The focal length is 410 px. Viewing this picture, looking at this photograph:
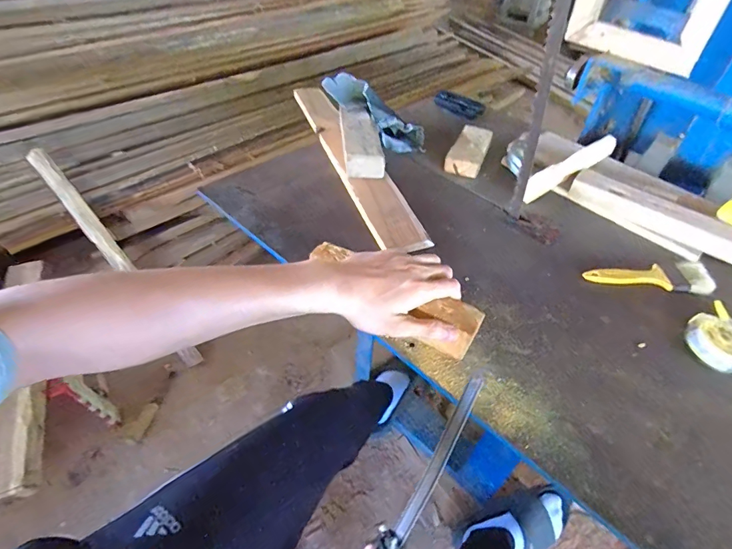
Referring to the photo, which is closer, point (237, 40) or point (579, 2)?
point (579, 2)

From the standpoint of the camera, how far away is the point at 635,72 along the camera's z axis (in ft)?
1.38

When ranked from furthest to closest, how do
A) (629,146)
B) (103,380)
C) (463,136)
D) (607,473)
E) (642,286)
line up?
(103,380), (629,146), (463,136), (642,286), (607,473)

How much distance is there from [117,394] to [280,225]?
908 mm

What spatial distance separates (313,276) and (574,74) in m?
0.37

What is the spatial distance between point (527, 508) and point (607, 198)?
0.70 m

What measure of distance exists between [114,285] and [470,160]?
0.55 m

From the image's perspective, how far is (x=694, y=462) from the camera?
1.205 feet

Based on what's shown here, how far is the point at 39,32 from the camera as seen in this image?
124.3 centimetres

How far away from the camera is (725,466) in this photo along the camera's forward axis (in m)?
0.36

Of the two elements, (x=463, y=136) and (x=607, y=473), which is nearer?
(x=607, y=473)

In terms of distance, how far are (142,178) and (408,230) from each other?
1111 mm

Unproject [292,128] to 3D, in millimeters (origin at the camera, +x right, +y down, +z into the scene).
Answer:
(-272, -554, 1592)

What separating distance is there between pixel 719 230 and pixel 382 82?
5.462ft

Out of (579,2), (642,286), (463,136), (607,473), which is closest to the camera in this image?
(607,473)

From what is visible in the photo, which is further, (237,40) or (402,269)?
(237,40)

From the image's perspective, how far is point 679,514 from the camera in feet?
1.10

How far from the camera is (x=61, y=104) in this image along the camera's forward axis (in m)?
1.30

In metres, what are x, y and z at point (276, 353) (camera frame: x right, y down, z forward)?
(-0.269, 0.242, 1.282)

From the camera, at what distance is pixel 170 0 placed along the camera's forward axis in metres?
1.46

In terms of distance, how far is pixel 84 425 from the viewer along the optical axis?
1.07 metres

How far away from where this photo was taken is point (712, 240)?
0.55 metres

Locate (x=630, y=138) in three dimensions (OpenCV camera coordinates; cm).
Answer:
(63.4, -32.4, 92.8)
